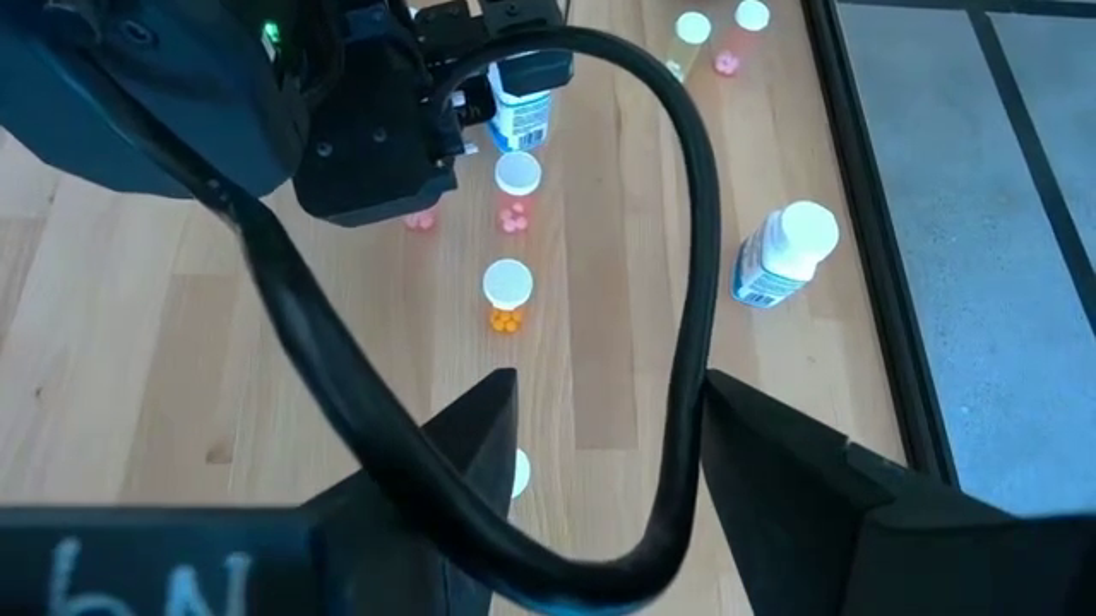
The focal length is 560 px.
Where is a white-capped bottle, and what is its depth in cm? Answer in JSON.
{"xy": [785, 248], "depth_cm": 35.8}
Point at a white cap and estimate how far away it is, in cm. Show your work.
Position in the image: (507, 276)
Edge pixels: (508, 259), (508, 310)
Apparent span = 310 - 259 = 51 px
Actual span ≈ 2.9 cm
Distance = focal length × actual span / apparent span = 560 × 2.9 / 51 = 31.8 cm
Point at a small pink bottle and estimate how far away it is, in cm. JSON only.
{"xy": [516, 168], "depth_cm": 32.5}
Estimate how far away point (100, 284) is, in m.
0.384
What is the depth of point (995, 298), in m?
1.416
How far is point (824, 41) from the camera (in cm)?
51.5
